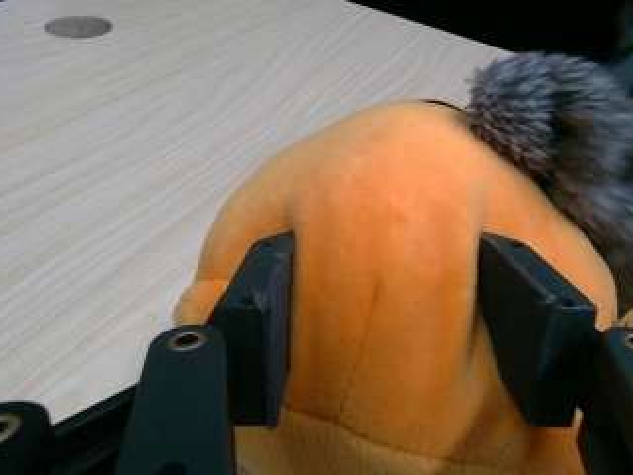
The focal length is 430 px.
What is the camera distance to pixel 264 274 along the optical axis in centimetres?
8.0

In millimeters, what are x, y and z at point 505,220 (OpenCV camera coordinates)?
(43, -4, 95)

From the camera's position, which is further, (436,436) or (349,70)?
(349,70)

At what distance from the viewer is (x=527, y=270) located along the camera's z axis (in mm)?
76

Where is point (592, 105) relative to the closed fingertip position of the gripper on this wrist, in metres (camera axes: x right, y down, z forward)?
(0.058, -0.044, 0.000)

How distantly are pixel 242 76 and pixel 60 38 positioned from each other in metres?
0.151

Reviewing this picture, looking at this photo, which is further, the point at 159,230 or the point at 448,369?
the point at 159,230

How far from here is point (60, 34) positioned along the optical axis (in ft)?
1.181

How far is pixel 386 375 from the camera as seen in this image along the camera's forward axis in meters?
0.084

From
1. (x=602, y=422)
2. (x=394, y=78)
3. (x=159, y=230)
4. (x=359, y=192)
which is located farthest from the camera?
(x=394, y=78)

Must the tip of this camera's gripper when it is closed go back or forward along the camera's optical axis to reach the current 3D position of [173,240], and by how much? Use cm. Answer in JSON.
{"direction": "forward", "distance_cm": 10.0}

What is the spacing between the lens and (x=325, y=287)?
3.48 inches

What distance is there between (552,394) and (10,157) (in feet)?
0.923

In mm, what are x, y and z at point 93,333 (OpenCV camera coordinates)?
(-87, 38, 175)

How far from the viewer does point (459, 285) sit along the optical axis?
0.282 feet

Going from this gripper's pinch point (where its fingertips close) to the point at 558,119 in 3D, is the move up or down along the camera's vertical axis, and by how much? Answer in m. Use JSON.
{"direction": "up", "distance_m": 0.041}

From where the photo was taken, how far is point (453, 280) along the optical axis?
0.281ft

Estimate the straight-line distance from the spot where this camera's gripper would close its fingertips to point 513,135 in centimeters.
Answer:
5.0

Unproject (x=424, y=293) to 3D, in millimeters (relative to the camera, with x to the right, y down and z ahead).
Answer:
(22, 11, 85)

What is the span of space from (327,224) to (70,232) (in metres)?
0.169

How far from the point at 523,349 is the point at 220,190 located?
0.194m

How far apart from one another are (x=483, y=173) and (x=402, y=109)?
26 millimetres

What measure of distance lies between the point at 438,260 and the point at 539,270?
0.062 ft

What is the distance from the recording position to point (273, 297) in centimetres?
7.5

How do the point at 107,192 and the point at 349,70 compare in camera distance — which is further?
the point at 349,70

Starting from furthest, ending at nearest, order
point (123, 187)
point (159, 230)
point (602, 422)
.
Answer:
point (123, 187) → point (159, 230) → point (602, 422)

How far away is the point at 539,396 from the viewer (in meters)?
0.070
